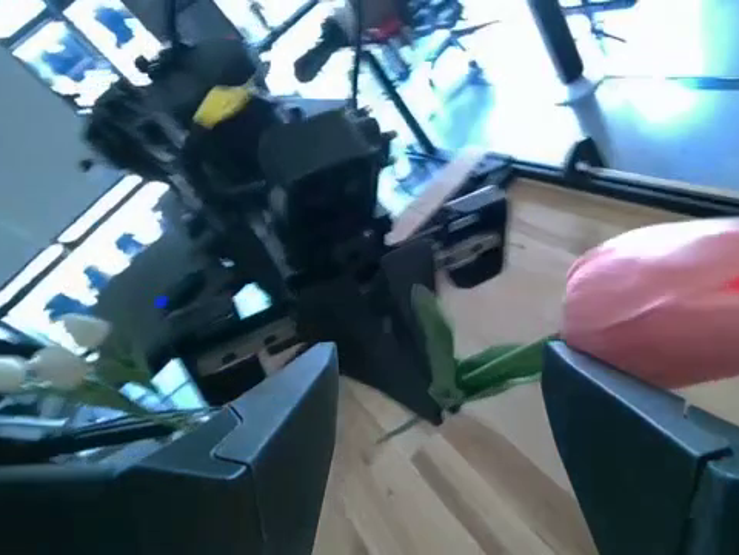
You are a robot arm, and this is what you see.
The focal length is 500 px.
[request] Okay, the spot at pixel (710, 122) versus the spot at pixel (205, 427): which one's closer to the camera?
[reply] The spot at pixel (205, 427)
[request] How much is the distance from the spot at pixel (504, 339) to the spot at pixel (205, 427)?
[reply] Roughly 53.9 cm
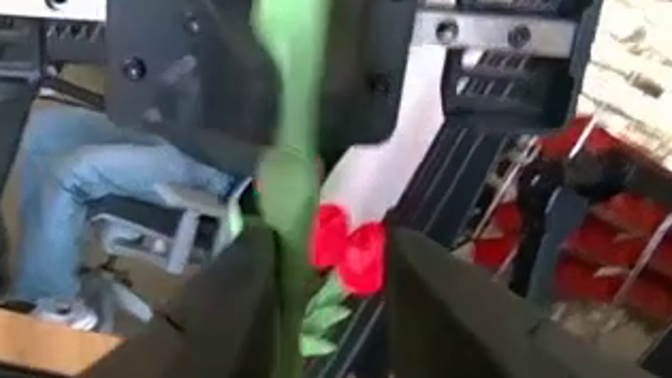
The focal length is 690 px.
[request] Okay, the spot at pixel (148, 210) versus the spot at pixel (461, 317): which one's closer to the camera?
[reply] The spot at pixel (461, 317)
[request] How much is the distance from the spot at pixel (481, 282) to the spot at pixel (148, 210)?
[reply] Roughly 204.2 cm
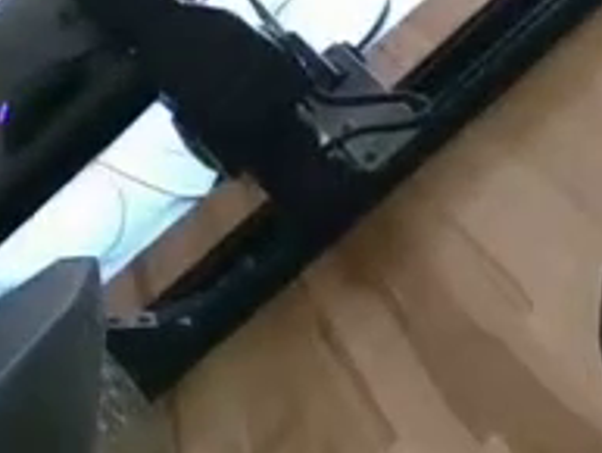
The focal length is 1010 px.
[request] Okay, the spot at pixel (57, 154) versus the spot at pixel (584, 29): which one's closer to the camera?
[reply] The spot at pixel (584, 29)
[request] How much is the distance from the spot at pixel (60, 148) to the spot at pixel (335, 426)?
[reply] Roughly 53.7 cm
